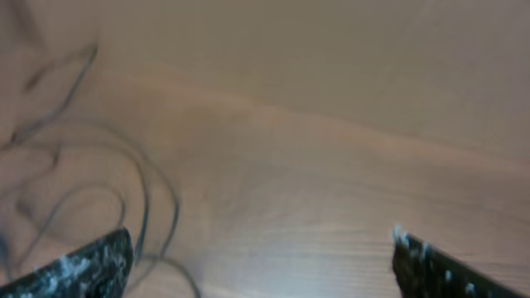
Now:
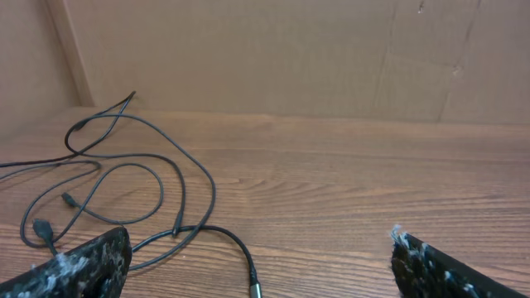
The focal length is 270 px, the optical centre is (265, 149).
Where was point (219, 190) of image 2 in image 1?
[182, 208]
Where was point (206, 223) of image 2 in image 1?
[166, 251]
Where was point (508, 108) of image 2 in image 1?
[478, 136]
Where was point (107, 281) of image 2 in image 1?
on the gripper
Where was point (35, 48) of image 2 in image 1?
out of view
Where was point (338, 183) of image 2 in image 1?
[297, 212]
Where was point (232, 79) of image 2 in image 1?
[211, 55]
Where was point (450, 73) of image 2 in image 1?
[439, 96]
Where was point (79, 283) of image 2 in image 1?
on the gripper
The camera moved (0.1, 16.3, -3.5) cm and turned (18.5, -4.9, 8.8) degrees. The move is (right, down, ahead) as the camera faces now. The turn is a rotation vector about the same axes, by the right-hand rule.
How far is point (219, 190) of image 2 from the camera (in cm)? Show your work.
Match in image 1: (182, 208)
Lens distortion: small
Corrected for the turn = (182, 208) rotated by (-18.5, 4.9, -8.8) degrees = (215, 320)
Parallax in y = 320 - 190 = 130 px
Pixels from centre = 320 - 149 = 171 px
Depth = (focal length * move down - pixels from centre * move ahead) / parallax = (270 * 16.3 - 171 * (-3.5)) / 130 = (4401 - (-598.5)) / 130 = 4999.5 / 130 = 38.5 cm
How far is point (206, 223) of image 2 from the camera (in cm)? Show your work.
Match in image 1: (166, 251)
Lens distortion: small
Corrected for the turn = (166, 251) rotated by (-18.5, 4.9, -8.8) degrees = (201, 380)
Parallax in y = 380 - 223 = 157 px
Pixels from centre = 380 - 149 = 231 px
Depth = (focal length * move down - pixels from centre * move ahead) / parallax = (270 * 16.3 - 231 * (-3.5)) / 157 = (4401 - (-808.5)) / 157 = 5209.5 / 157 = 33.2 cm
